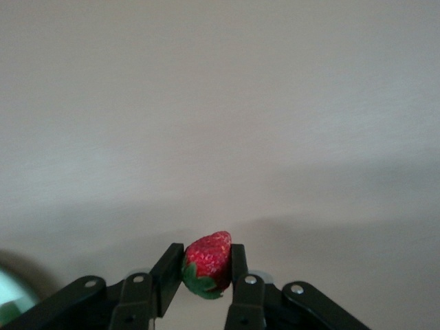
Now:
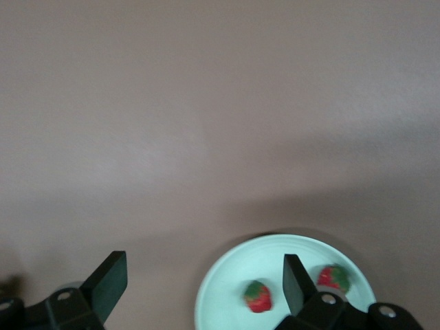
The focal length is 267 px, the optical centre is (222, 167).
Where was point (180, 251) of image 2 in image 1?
out of view
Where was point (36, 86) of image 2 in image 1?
out of view
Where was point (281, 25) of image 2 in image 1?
out of view
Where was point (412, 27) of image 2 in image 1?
[132, 18]
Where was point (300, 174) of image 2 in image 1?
[5, 181]
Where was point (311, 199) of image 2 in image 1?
[16, 212]
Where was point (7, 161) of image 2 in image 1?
out of view
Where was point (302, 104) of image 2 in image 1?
[11, 99]
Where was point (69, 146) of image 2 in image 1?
out of view
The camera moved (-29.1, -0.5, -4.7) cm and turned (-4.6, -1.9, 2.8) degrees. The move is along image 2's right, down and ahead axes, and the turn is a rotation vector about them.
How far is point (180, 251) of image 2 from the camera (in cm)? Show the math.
In image 1: out of view, so can't triangulate
Depth by eye ≈ 32.9 cm
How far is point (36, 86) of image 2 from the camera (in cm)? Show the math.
In image 1: out of view, so can't triangulate
Depth by eye ≈ 33.2 cm
